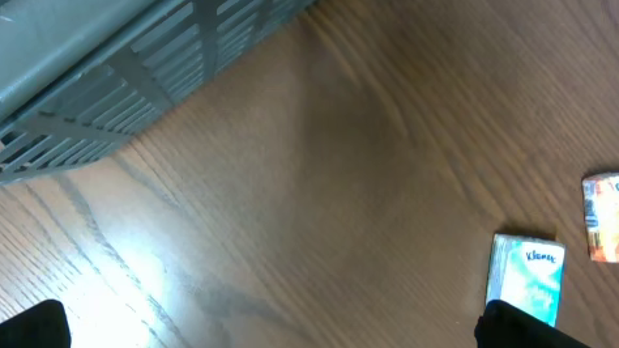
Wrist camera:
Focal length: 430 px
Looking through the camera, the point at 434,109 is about 383 millimeters away.
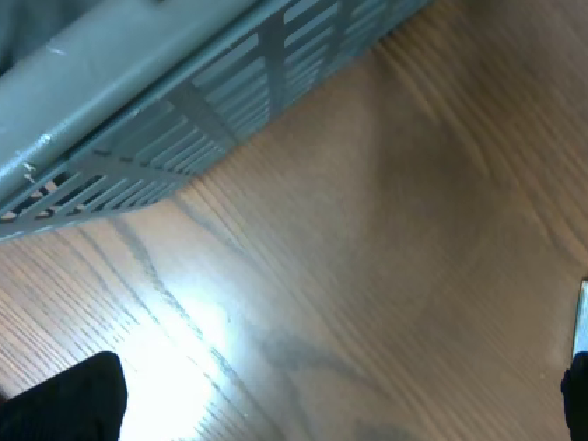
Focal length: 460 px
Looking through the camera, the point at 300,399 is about 354 millimeters away.
